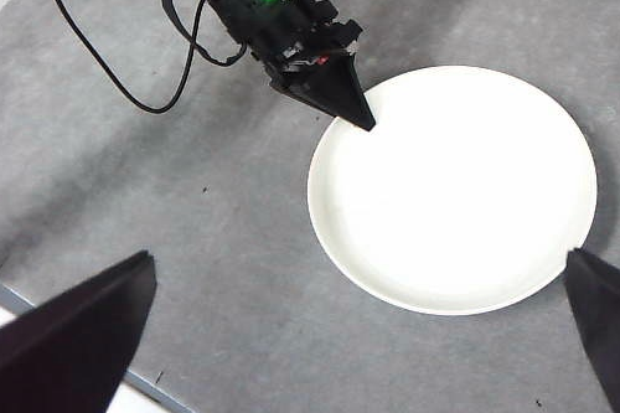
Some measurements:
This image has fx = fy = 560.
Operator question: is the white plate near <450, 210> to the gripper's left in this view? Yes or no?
No
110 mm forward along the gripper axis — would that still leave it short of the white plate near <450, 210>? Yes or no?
Yes
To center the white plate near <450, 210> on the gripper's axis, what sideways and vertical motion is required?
69 mm right, 137 mm down
